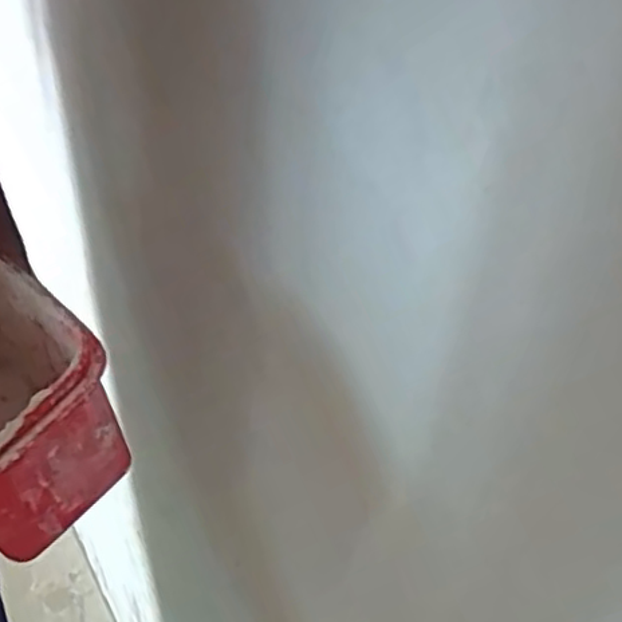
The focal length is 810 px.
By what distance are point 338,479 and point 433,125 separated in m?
0.164

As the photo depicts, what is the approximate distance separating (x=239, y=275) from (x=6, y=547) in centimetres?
16.6

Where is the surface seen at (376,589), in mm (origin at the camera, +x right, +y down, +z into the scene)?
(27, 117, 331)

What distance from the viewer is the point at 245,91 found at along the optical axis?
33.7cm

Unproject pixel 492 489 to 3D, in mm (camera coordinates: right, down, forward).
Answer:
(55, 56, 251)

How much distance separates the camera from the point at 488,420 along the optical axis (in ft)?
0.807

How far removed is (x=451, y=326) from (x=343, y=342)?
68 mm

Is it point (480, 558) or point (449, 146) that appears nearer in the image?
point (449, 146)

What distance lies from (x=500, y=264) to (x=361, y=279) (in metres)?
0.068

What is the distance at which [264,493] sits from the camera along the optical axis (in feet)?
1.410

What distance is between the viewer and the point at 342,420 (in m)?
0.328

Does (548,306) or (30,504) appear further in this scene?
(30,504)

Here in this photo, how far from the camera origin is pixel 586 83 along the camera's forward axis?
19.5 centimetres

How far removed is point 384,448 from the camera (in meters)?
0.302

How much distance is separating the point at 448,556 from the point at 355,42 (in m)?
0.167

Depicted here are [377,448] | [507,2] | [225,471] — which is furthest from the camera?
[225,471]

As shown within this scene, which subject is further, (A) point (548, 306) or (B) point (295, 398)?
(B) point (295, 398)

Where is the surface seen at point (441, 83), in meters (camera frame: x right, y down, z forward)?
(0.032, -0.057, 0.228)

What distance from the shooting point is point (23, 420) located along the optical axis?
0.956ft

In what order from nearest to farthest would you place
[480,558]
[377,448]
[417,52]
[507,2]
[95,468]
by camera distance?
[507,2]
[417,52]
[480,558]
[377,448]
[95,468]

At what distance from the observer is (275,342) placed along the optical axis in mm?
371

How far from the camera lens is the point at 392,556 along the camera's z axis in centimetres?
31.3

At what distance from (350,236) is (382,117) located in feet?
0.152
